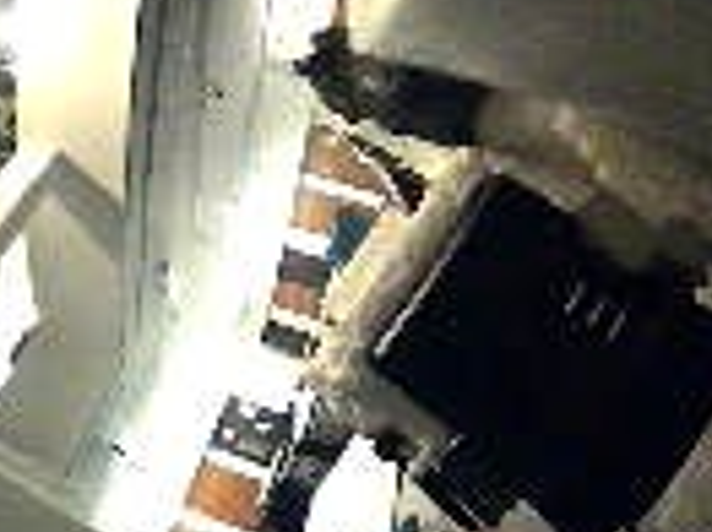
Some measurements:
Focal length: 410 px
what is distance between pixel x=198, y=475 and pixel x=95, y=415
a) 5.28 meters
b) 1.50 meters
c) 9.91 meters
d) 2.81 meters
d

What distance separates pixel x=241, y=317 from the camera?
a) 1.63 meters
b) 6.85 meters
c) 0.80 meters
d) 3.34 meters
b

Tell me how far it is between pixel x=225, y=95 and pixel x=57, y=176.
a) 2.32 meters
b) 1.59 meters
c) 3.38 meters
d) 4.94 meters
a

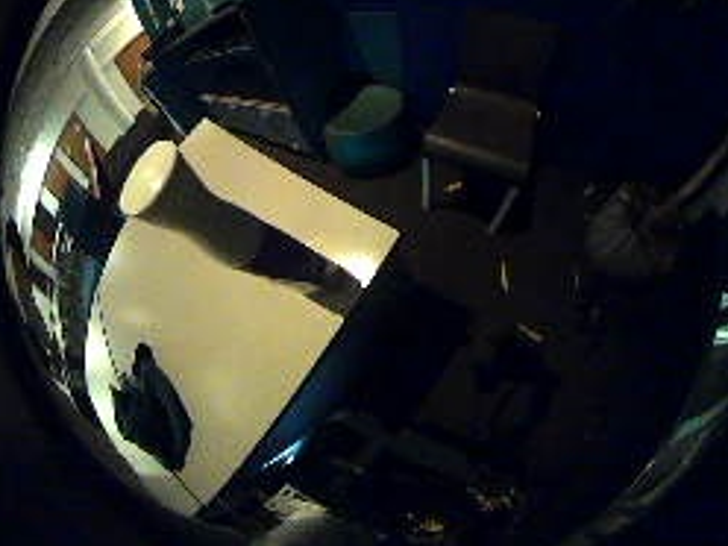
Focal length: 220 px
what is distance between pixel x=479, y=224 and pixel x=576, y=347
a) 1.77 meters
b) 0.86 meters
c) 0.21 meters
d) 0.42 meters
b

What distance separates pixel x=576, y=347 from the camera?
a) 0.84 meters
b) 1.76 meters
a

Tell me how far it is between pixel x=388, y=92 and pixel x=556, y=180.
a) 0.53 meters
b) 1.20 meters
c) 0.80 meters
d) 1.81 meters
b

